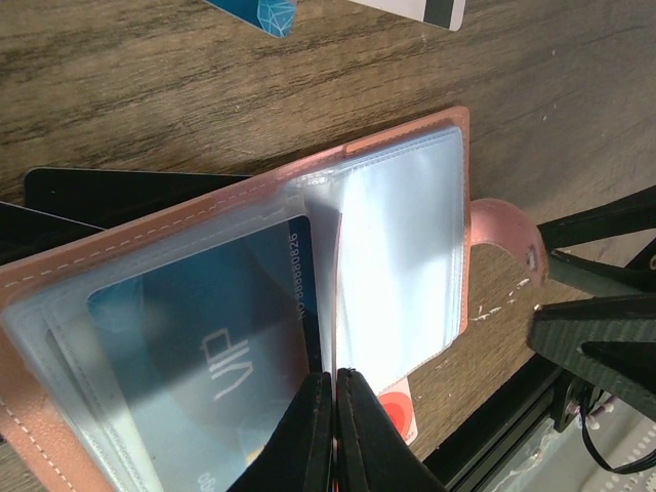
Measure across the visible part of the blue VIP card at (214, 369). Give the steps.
Real span ≈ 5.3 cm
Edges: (126, 402), (318, 331)
Span in the image = √((318 − 126)² + (402 − 331)²) = 205 px
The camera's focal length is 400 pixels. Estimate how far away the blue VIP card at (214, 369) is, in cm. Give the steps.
Depth = focal length × real span ÷ span in the image = 400 × 5.3 ÷ 205 = 10.3 cm
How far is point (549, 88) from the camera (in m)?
0.178
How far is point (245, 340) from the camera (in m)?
0.104
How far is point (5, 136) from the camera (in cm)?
7.4
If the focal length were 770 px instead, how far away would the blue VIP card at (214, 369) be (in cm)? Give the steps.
Depth = focal length × real span ÷ span in the image = 770 × 5.3 ÷ 205 = 19.9 cm
